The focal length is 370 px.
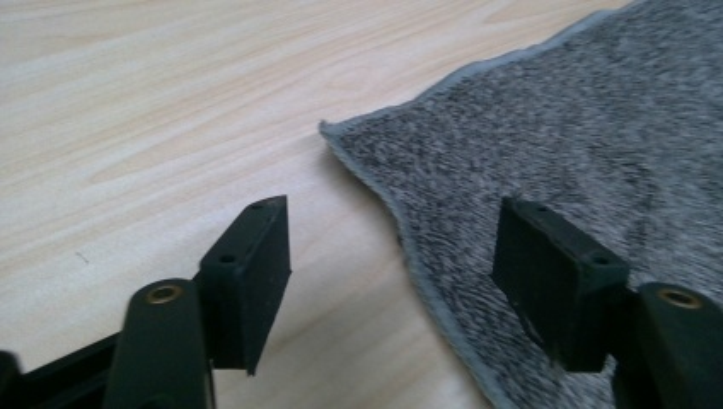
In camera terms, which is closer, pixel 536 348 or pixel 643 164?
pixel 536 348

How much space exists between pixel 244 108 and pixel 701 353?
0.144 metres

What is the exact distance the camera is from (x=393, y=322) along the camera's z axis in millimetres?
121

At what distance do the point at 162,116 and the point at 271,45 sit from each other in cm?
5.4

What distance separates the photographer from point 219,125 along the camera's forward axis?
0.462ft

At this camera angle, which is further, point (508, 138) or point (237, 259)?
point (508, 138)

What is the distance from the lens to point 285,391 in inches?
4.36

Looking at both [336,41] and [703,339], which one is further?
[336,41]

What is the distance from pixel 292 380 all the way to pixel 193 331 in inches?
2.57

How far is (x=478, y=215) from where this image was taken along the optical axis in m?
0.138

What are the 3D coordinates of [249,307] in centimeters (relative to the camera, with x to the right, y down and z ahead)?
(-2.1, 2.0, 7.1)

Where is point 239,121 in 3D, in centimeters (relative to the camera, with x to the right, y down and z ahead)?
(-4.6, -3.2, 14.2)

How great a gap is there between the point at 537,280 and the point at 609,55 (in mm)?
156

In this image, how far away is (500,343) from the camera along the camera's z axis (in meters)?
0.121

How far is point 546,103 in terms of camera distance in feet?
0.533

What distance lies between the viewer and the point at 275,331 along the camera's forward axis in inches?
4.59

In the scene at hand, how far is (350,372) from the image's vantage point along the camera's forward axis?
115 mm
